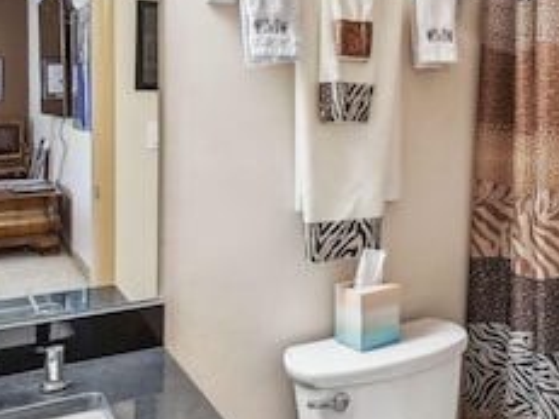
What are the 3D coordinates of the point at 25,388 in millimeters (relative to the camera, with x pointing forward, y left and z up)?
(1544, 429, -304)

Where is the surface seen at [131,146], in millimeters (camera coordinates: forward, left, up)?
(1645, 288, 136)

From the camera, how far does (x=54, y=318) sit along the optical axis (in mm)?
1626

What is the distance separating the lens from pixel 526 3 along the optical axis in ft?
5.77

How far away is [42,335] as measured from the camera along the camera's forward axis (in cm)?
162

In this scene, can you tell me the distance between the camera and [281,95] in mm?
1727

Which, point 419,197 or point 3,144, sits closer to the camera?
point 3,144

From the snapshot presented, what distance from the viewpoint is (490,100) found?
1883mm

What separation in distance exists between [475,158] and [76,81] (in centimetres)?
97

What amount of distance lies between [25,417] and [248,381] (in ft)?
1.63

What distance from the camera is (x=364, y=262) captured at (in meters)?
1.77

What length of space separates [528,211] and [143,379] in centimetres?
92

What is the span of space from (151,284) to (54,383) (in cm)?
26

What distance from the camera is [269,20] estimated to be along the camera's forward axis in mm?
1595

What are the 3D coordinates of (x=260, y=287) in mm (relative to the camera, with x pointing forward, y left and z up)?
(1785, 31, -166)

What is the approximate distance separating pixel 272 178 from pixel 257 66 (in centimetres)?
26

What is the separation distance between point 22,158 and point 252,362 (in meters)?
0.65

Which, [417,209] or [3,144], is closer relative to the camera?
[3,144]

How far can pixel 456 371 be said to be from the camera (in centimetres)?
179

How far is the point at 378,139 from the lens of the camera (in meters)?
1.74
